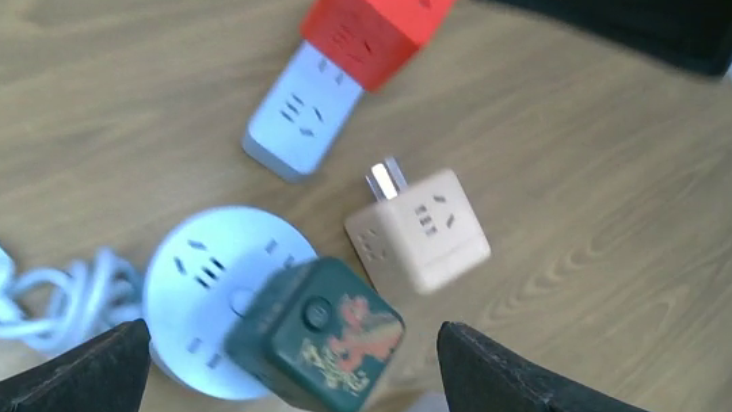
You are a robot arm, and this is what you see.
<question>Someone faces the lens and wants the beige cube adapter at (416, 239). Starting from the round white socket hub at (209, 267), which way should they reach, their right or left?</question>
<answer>left</answer>
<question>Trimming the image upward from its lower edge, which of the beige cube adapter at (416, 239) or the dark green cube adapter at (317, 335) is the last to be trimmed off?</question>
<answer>the beige cube adapter</answer>
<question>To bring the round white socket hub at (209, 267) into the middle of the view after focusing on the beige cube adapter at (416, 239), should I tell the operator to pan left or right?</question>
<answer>left</answer>
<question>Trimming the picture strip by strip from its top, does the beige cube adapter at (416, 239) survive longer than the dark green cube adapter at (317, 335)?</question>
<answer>no</answer>
